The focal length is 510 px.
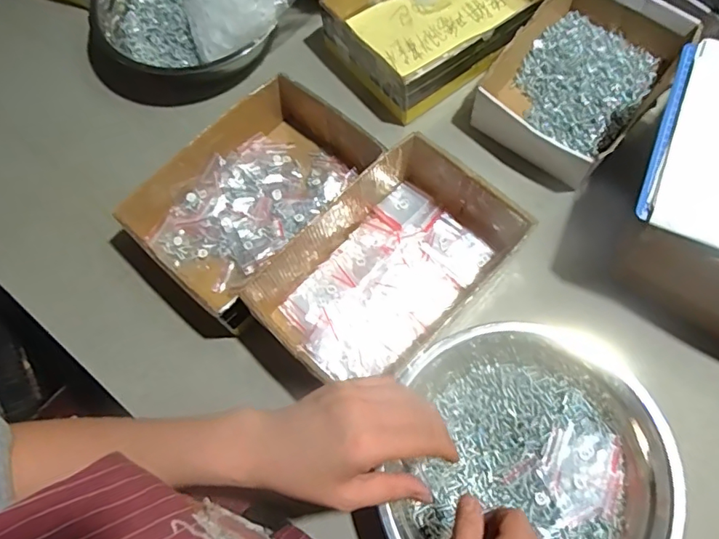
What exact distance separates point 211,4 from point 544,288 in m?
0.528

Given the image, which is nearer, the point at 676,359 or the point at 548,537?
the point at 548,537

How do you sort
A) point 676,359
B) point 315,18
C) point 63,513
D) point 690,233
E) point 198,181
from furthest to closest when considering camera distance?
point 315,18, point 198,181, point 676,359, point 690,233, point 63,513

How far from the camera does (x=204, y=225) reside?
0.593m

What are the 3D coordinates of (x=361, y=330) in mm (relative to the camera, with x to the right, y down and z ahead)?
(3, 64, 536)

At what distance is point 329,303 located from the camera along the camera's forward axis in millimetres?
549

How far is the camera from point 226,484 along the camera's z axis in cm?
35.7

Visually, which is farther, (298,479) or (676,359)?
(676,359)

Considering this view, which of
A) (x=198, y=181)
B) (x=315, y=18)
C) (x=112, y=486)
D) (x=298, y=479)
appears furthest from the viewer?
(x=315, y=18)

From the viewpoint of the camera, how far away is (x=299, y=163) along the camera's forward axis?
2.049 ft

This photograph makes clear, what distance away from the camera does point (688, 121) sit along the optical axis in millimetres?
469

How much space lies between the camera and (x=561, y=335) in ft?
1.550

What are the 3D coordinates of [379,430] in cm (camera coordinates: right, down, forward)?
(1.4, 11.2, 35.6)

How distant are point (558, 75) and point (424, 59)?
0.552 feet

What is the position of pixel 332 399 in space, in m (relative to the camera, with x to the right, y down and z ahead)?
(-0.019, 0.095, 0.371)

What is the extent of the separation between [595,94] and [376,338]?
0.401m

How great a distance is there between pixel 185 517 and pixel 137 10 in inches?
26.59

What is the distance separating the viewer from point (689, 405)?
1.670 feet

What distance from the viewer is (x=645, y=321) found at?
541 mm

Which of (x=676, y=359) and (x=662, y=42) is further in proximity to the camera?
(x=662, y=42)

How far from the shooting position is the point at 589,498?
1.471 feet

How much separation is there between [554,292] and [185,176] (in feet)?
1.434

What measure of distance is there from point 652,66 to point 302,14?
1.557 ft
